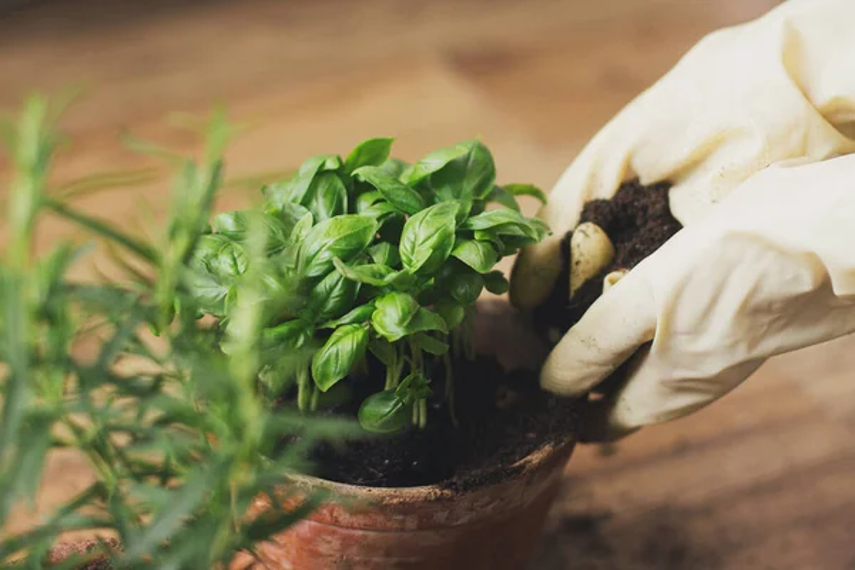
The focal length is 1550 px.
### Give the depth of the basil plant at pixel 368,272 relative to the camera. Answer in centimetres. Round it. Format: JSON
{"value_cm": 59}

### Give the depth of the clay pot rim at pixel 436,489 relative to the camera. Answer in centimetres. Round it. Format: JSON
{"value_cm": 61}

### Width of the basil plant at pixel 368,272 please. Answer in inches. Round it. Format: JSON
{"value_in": 5}

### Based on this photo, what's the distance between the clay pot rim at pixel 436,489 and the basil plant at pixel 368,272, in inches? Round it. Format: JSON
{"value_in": 4}

